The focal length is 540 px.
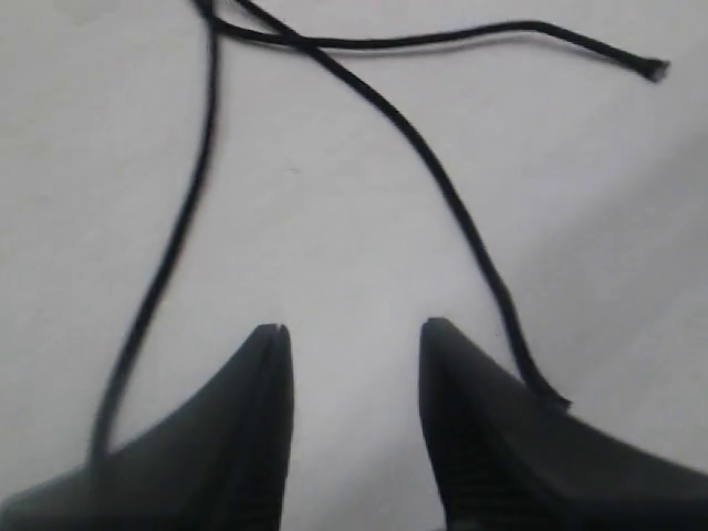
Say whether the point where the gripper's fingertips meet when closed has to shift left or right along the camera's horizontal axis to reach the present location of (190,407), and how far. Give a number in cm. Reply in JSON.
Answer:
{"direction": "left", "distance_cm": 2.6}

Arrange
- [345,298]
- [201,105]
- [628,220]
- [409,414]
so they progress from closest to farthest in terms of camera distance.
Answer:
1. [409,414]
2. [345,298]
3. [628,220]
4. [201,105]

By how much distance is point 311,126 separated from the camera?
1.037 ft

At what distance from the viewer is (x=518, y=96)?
329 mm

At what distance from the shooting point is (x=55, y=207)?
289 millimetres

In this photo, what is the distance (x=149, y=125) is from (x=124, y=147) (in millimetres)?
19

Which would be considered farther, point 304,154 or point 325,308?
point 304,154

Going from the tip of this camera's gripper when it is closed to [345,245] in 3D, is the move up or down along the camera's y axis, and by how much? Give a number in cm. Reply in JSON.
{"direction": "up", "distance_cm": 3.0}

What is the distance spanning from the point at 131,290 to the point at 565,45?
29.5 cm

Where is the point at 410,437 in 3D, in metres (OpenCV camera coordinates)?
(0.026, 0.089, 0.247)

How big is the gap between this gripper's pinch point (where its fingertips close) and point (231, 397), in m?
0.042

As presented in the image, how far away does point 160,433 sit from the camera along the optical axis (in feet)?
0.243

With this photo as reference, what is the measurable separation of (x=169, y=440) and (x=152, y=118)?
0.277 metres

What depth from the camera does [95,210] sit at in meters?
0.289

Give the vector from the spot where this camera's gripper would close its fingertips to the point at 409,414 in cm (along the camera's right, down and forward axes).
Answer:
(2.5, 4.8, 13.1)

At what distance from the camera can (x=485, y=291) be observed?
0.907 feet

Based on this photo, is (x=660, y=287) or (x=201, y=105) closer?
(x=660, y=287)

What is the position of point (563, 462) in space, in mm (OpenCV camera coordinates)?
(24, 25, 63)

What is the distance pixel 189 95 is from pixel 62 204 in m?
0.093

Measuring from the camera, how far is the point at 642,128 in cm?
32.1

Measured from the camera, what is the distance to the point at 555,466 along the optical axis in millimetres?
62

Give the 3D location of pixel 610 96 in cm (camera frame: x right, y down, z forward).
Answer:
(15.5, -8.7, 33.0)

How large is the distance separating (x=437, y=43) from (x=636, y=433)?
242 millimetres

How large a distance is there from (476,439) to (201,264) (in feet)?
0.731

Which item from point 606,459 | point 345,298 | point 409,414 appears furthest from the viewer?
point 345,298

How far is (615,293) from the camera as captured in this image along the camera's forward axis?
0.278 m

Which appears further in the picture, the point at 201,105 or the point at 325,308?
the point at 201,105
